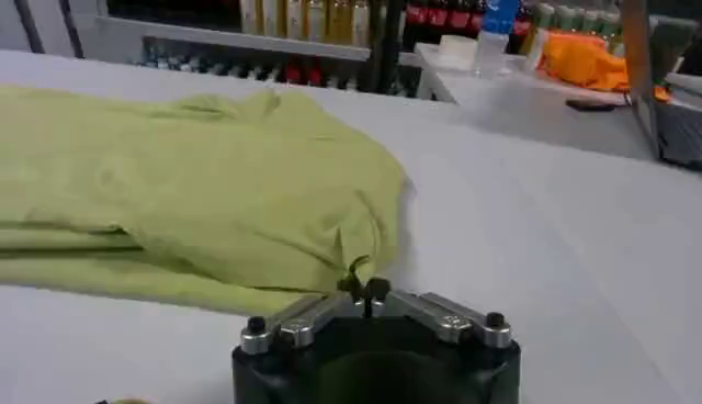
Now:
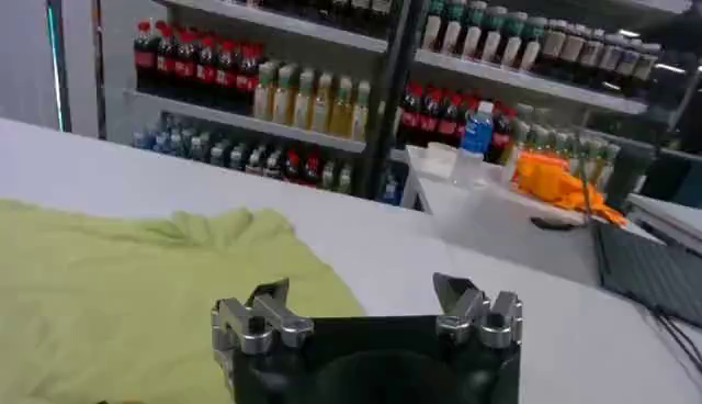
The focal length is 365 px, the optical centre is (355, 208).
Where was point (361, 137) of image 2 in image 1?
[364, 42]
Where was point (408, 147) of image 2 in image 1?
[419, 45]
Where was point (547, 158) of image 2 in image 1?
[580, 37]
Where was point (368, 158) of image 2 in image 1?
[374, 67]
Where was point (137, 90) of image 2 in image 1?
[110, 15]
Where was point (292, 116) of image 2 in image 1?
[285, 27]
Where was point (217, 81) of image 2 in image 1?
out of view
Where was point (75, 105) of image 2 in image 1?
[50, 48]
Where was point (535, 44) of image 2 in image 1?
out of view
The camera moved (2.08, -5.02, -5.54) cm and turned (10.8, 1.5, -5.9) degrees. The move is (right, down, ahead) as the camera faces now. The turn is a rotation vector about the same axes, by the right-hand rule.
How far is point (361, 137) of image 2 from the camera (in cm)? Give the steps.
In image 1: (364, 42)
Lens distortion: small
With the camera's turn undone = (364, 42) rotated by (-10.8, -1.5, 5.9) degrees = (367, 120)
Shift in y = 120 − 137 = -17 px
Pixels from centre = 120 − 208 = -88 px
Depth = (focal length × move down − pixels from centre × move ahead) ÷ shift = (365 × (-5.02) − (-88) × (-5.54)) ÷ (-17) = (-1832.3 − 487.52) ÷ (-17) = -2319.82 ÷ (-17) = 136.5 cm
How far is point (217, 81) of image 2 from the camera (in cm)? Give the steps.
In image 1: out of view, so can't triangulate
Depth by eye ≈ 128.9 cm
